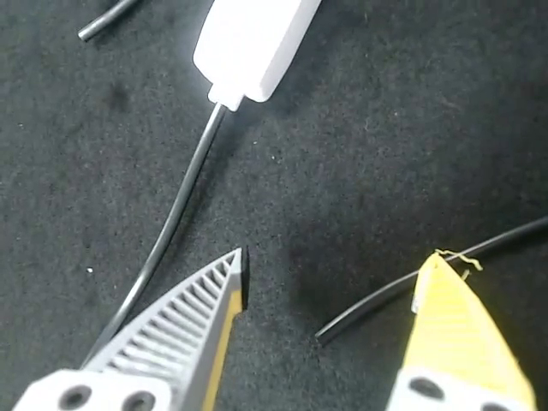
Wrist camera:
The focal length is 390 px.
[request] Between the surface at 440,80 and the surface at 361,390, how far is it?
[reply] 10.5 cm
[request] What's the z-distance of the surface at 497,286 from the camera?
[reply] 11.9 cm
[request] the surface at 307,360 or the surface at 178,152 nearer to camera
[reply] the surface at 307,360
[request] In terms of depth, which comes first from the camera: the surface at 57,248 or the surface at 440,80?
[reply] the surface at 440,80
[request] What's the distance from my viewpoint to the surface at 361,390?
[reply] 12.7 cm
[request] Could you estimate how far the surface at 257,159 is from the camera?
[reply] 14.6 cm
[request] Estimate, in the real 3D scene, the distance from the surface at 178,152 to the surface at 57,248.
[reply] 6.9 cm
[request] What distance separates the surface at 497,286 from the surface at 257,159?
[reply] 8.9 cm
